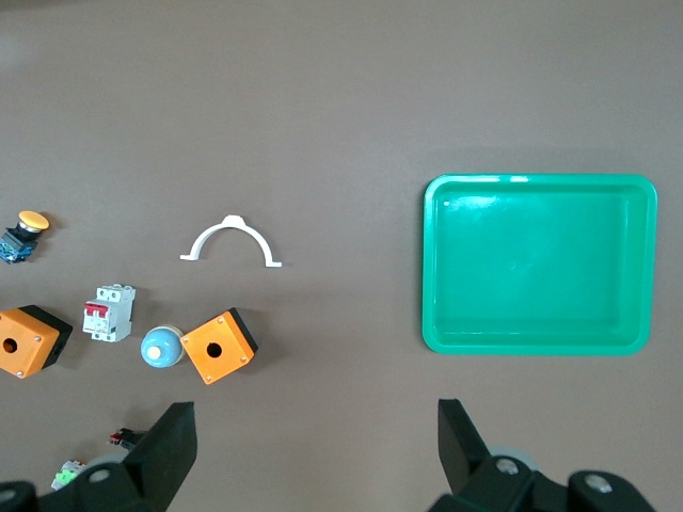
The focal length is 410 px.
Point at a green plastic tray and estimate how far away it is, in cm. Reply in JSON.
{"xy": [539, 264], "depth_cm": 62.0}
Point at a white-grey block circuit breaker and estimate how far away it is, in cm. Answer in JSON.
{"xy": [108, 315], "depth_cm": 57.8}
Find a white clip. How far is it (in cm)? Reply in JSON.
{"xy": [233, 221], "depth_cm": 61.5}
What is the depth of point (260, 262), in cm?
63.3
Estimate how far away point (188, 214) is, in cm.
63.1
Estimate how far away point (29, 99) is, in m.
0.62
